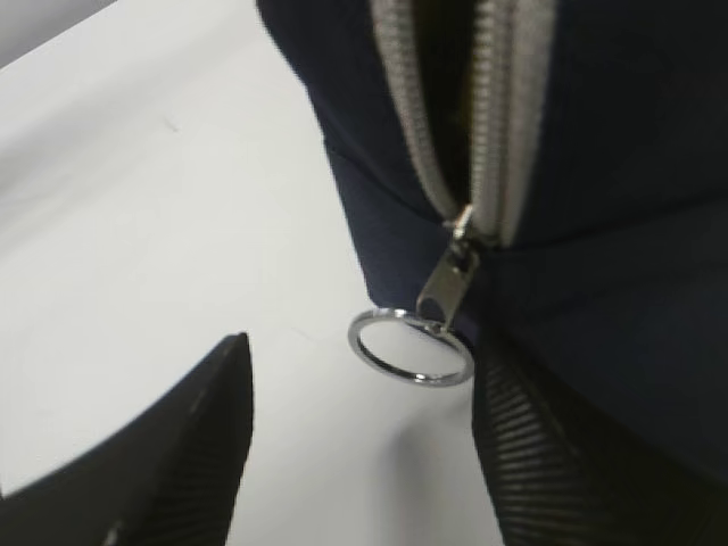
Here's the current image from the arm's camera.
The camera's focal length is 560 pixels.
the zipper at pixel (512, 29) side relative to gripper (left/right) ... right
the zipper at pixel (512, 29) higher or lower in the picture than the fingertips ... higher
